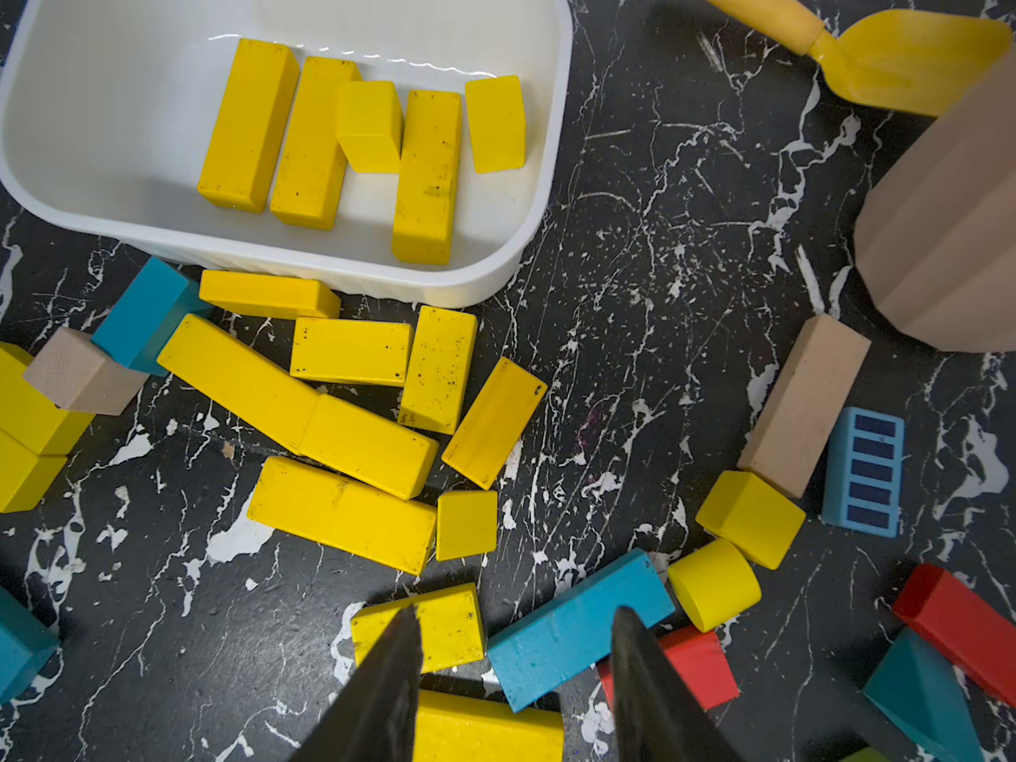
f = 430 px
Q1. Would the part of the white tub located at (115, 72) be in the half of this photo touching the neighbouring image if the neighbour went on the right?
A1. no

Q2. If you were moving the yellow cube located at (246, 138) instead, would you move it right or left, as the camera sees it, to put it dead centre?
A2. right

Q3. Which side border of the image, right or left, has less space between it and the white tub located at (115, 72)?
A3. left

